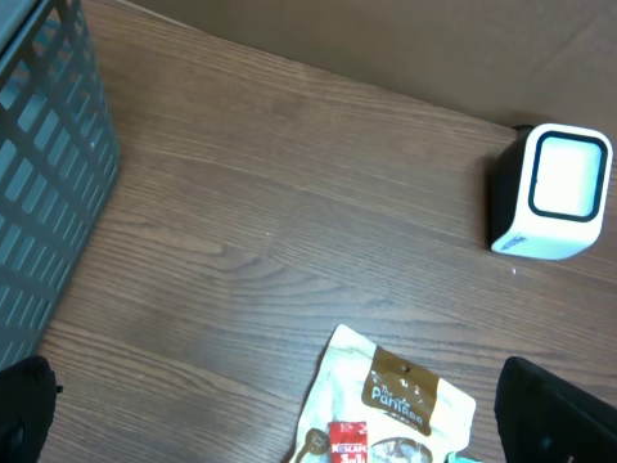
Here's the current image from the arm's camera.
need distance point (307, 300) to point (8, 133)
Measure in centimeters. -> 29.8 centimeters
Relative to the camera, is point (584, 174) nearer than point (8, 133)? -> no
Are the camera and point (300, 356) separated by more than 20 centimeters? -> yes
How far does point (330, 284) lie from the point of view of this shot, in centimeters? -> 43.8 centimeters
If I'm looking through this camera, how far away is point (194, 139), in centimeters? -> 46.3 centimeters
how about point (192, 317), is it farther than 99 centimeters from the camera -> no
